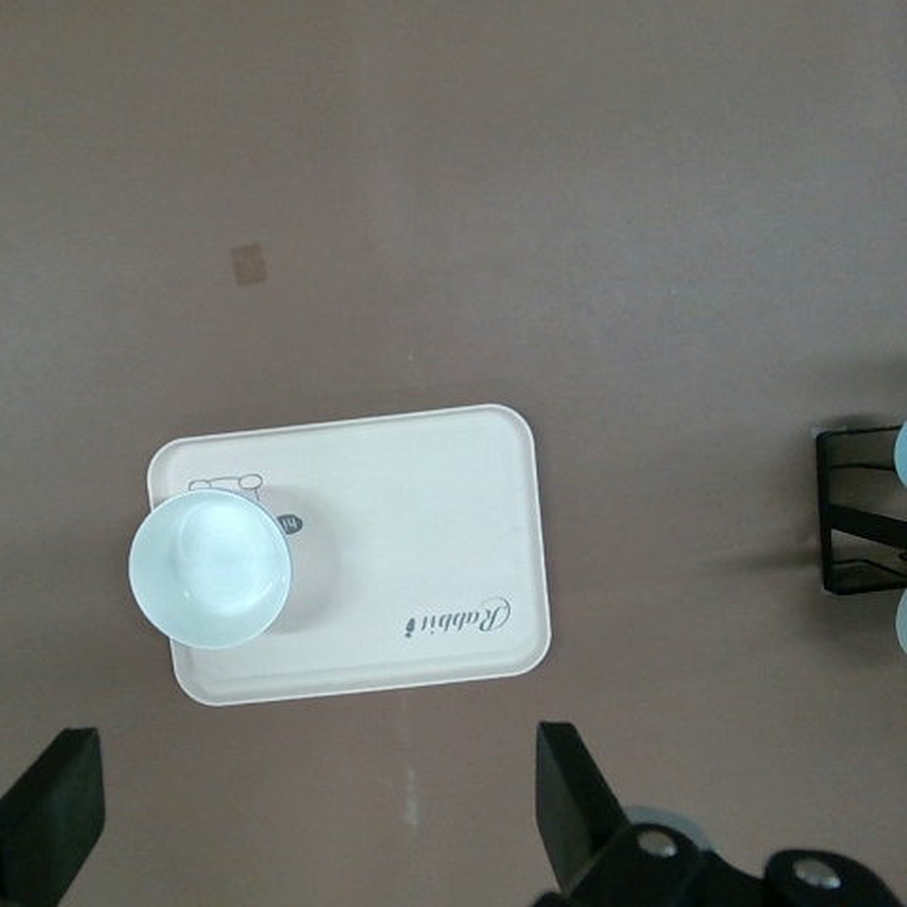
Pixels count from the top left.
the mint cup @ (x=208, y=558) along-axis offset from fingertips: 40.9 centimeters
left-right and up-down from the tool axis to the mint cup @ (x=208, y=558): 11.6 centimeters left; 5.0 centimeters down
